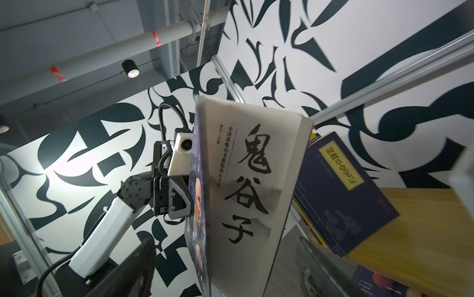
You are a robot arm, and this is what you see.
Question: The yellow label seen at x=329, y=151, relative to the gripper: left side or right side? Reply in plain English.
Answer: To reach the yellow label seen at x=329, y=151, the hand has to go right.

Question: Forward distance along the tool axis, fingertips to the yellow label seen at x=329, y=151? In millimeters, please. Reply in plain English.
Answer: The forward distance from the fingertips along the gripper's pointing direction to the yellow label seen at x=329, y=151 is 239 millimeters.

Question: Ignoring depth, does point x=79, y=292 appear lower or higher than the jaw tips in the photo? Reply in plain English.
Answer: Point x=79, y=292 is lower in the photo.

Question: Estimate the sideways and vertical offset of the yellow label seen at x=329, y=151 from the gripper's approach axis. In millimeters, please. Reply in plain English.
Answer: Aligning the claw with the yellow label seen at x=329, y=151 in the tool frame takes 204 millimeters to the right and 64 millimeters down.

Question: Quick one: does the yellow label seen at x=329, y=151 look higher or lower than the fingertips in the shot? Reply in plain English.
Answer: In the shot, the yellow label seen at x=329, y=151 appears higher than the fingertips.

